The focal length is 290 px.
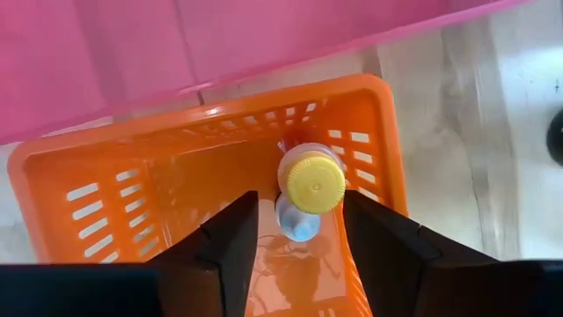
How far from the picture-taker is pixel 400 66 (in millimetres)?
136

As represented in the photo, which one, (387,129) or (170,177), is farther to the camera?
(170,177)

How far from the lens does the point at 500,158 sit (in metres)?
0.144

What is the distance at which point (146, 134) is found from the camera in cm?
8.5

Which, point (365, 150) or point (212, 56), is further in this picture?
point (212, 56)

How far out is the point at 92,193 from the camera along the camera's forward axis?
10.6 centimetres

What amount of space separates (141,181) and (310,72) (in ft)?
0.312

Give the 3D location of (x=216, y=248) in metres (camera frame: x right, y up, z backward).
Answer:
(-0.014, -0.021, -0.064)

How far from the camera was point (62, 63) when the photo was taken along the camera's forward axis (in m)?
0.133

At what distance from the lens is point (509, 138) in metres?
0.142

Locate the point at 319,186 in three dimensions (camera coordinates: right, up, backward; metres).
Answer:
(0.010, -0.008, -0.074)

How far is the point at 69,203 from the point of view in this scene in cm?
9.5

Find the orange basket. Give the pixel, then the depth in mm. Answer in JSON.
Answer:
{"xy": [132, 195], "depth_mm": 129}

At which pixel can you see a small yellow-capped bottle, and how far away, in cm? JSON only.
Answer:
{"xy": [312, 182], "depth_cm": 7.4}

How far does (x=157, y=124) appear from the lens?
0.267ft

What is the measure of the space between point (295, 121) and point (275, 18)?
53 mm

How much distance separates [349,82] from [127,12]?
112 millimetres

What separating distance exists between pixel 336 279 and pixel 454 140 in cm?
9.3
